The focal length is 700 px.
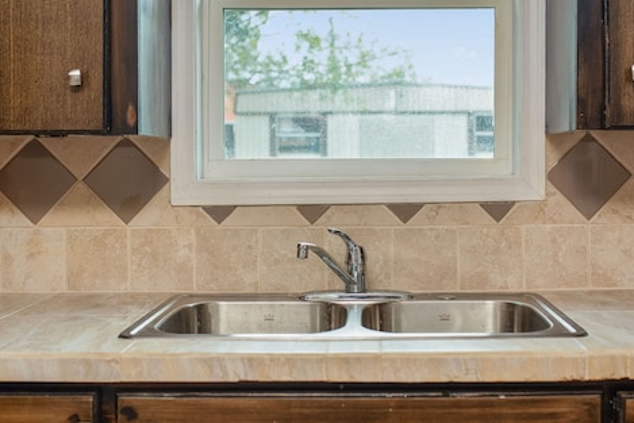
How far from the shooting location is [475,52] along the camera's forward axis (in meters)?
1.84

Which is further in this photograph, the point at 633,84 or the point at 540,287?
the point at 540,287

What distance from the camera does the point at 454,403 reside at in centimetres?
117

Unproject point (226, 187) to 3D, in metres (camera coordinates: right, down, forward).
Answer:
(-0.23, -0.06, 1.79)

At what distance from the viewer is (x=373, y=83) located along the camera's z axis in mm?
1849

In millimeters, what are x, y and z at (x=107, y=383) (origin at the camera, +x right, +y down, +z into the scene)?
(-355, 292, 1200)

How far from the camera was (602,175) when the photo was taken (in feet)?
5.77

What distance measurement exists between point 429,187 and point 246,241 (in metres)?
0.48

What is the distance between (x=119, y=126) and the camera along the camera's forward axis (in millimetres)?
1494

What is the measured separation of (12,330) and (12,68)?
542 mm

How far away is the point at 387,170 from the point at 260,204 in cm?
34

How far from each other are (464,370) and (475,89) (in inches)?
36.2

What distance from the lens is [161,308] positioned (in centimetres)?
157

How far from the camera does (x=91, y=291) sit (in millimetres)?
1799

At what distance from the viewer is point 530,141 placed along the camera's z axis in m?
1.76

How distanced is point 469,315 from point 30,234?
112cm

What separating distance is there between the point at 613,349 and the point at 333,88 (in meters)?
0.99

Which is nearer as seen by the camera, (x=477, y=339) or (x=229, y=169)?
(x=477, y=339)

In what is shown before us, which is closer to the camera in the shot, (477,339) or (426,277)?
(477,339)

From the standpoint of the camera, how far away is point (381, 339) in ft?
4.11

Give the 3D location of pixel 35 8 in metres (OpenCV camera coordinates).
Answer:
(-0.58, -0.42, 1.47)
